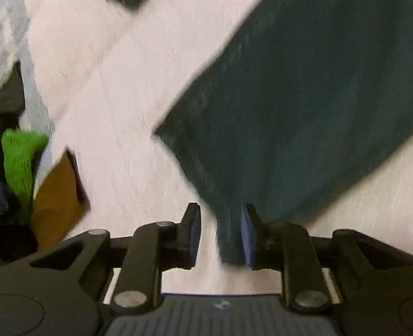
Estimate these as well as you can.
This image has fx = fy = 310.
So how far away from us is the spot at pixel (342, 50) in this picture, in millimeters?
approximately 220 millimeters

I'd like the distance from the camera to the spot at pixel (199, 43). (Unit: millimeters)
approximately 291 millimeters

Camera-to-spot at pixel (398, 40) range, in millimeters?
approximately 195 millimeters

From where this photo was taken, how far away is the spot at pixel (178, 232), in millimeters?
approximately 104 millimeters

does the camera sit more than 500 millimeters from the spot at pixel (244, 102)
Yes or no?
no

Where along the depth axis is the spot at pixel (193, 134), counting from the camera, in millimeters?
approximately 287 millimeters

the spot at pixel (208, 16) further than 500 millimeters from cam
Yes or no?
no

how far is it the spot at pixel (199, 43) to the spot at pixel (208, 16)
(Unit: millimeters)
approximately 31 millimeters

